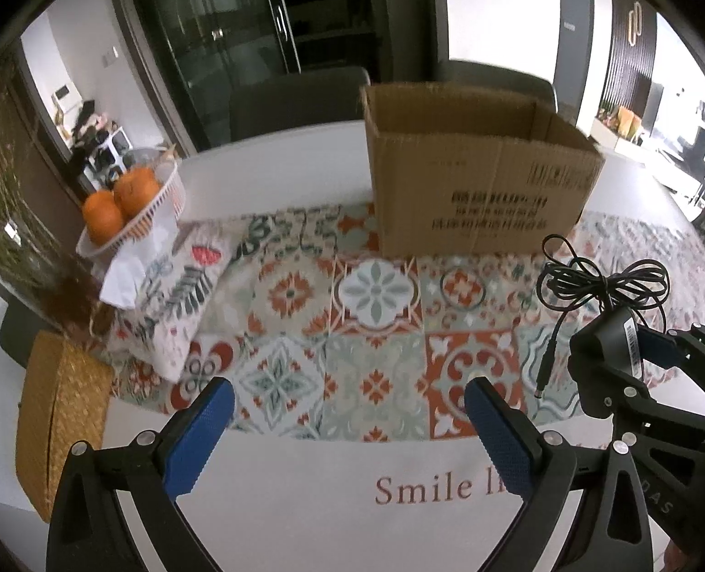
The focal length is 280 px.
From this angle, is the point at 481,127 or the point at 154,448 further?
the point at 481,127

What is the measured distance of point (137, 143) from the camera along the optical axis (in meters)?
1.230

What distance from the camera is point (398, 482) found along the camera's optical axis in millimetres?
187

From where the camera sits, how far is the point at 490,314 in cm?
26.1

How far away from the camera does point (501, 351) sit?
23.7 centimetres

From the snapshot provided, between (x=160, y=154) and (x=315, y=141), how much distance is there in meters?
1.387

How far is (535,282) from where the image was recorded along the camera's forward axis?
0.274 metres

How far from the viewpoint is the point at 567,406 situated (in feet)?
0.635

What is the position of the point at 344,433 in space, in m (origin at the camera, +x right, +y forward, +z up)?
(-0.007, 0.217, -0.126)

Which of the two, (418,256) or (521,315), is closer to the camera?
(521,315)

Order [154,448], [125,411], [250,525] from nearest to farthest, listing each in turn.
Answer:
[154,448] < [250,525] < [125,411]

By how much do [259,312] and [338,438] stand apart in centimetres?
15.9

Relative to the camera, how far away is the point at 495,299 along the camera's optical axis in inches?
10.57

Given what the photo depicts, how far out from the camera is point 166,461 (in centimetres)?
5.4

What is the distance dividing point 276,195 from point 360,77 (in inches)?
14.67

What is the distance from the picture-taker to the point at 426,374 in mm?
238

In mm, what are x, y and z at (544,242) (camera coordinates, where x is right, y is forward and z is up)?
(223, 270, 54)

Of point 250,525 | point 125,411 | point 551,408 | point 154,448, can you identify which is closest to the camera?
point 154,448

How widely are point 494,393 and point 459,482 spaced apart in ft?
0.507

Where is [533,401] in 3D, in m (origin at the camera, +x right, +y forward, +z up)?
(0.169, 0.205, -0.105)

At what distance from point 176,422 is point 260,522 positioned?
196 mm

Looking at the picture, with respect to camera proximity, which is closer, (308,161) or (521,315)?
(521,315)

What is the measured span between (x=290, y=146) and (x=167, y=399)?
1.611 ft
